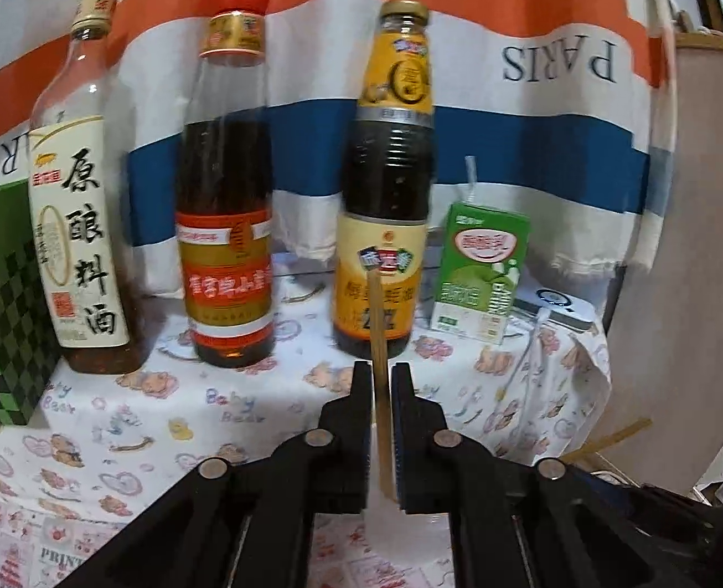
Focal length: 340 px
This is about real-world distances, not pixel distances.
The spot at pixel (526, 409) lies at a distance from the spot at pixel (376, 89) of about 32.1cm.
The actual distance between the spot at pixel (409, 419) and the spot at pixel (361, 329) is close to 13.7cm.
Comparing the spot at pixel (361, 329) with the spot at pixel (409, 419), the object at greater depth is the spot at pixel (361, 329).
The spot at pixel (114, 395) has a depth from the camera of 16.6cm.
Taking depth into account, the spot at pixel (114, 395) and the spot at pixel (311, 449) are 17.2cm apart.
